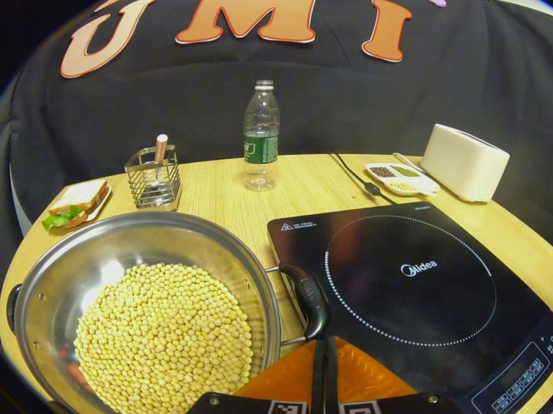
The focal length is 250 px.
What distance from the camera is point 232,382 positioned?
13.9 centimetres

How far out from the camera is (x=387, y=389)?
0.204 feet

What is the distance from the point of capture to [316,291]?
0.585 ft

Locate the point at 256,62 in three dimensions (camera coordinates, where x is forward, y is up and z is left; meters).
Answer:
(0.536, 0.438, 0.075)

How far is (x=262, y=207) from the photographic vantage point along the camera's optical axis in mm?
418

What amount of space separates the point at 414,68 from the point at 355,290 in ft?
2.630

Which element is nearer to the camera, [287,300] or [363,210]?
[287,300]

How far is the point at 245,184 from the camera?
47.4cm

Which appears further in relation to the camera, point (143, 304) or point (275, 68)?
point (275, 68)

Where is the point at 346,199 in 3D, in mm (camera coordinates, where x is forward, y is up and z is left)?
(438, 17, -130)

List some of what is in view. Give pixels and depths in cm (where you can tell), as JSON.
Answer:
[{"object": "wooden table", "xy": [229, 185], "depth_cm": 48.9}, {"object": "wire holder", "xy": [153, 178]}, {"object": "plate", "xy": [98, 209]}, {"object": "white toaster", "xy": [464, 162], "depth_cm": 40.7}, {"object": "steel pot", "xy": [65, 283]}, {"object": "black induction cooktop", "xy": [441, 283], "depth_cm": 18.9}]

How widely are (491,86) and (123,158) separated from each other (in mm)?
1171

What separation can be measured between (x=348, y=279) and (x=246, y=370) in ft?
0.427

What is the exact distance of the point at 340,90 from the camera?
618 millimetres

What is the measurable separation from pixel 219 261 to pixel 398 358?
19.2 centimetres

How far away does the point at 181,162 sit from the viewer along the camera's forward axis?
68.3 centimetres

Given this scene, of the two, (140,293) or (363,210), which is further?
(363,210)

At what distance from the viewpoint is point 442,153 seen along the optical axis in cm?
47.5
